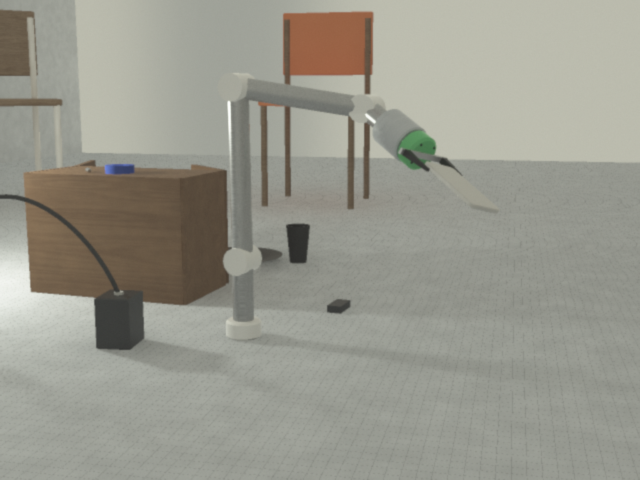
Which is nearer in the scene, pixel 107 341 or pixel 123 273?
pixel 107 341

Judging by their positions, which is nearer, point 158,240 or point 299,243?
point 158,240

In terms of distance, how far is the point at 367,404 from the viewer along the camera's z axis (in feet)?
4.221

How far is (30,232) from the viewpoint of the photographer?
6.537 ft

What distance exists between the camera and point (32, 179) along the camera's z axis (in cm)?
196.6

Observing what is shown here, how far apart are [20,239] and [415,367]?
1.763m

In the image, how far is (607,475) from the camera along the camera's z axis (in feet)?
3.433

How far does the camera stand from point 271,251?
8.151 feet

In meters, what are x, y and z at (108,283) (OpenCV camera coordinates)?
(-0.496, 0.102, 1.947)

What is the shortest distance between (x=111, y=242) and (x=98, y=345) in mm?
415

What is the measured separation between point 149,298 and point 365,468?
979 millimetres

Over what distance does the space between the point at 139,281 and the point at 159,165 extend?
3.920 meters

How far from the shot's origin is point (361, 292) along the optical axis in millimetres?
2022

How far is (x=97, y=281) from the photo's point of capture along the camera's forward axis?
195.5cm

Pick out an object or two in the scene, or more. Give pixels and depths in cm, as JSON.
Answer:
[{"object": "cup", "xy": [298, 242], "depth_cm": 235.2}, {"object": "block", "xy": [338, 306], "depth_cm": 182.1}]

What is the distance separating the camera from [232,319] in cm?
164.4

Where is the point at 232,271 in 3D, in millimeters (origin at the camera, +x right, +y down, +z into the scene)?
(-169, 61, 1605)

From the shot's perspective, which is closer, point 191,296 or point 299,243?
point 191,296
